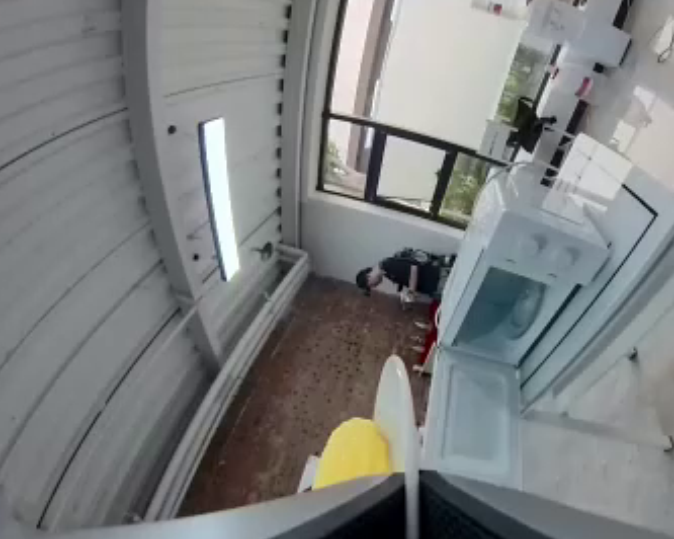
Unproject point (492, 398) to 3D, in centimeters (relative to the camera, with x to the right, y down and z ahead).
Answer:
(38.7, 32.3, 65.9)

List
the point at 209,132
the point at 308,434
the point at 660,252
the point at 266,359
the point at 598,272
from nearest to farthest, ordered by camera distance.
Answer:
the point at 660,252 → the point at 598,272 → the point at 209,132 → the point at 308,434 → the point at 266,359

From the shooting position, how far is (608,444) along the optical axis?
3.021 feet

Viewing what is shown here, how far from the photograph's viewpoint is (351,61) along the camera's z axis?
3.198 meters

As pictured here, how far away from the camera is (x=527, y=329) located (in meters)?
0.675

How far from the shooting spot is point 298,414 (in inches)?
114.80

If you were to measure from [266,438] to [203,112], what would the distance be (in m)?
2.806

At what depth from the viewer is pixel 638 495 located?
62.6 cm

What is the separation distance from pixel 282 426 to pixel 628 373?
2.889 meters

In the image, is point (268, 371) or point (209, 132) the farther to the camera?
point (268, 371)

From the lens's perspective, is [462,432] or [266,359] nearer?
[462,432]

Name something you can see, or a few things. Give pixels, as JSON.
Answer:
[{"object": "corn", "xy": [347, 456]}, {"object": "plate", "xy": [399, 416]}]

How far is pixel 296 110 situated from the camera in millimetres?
3298

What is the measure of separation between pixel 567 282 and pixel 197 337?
291.1 cm

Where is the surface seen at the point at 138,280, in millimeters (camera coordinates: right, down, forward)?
(-1404, 37, 2116)

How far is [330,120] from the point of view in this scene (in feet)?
11.981

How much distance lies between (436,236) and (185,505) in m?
3.835

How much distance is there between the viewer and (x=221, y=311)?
3.292 metres
